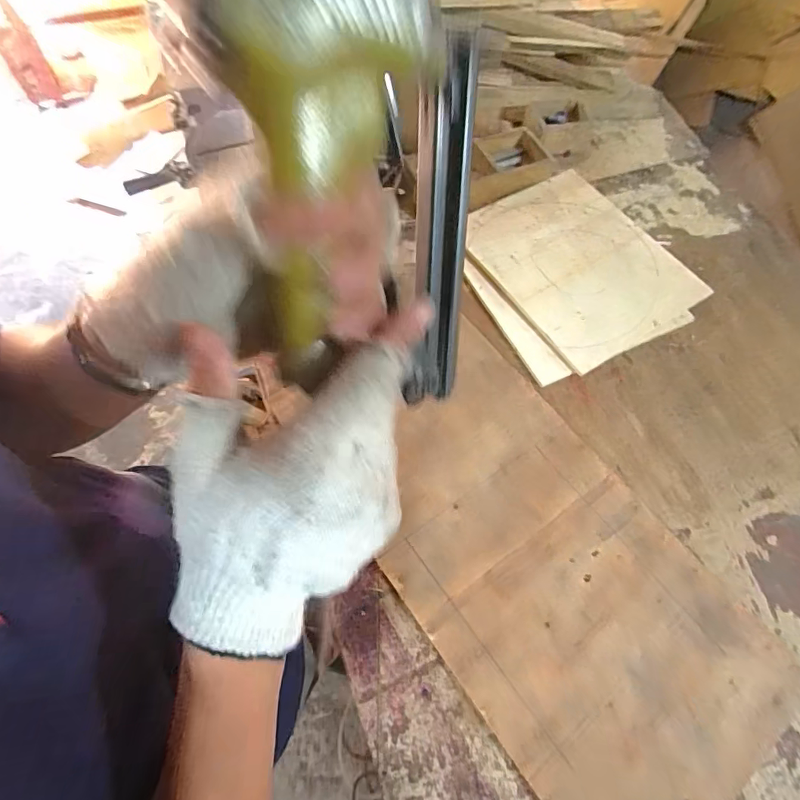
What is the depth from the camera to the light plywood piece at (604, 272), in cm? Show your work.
Opposite edges: (514, 194), (651, 340)
Real span across the line of sight: about 37.0 cm
Span in pixels = sqrt((651 - 514)^2 + (340 - 194)^2) = 200 px
Focal length: about 460 px
Distance from the camera = focal length * real span / span in pixels = 460 * 37.0 / 200 = 85.1 cm
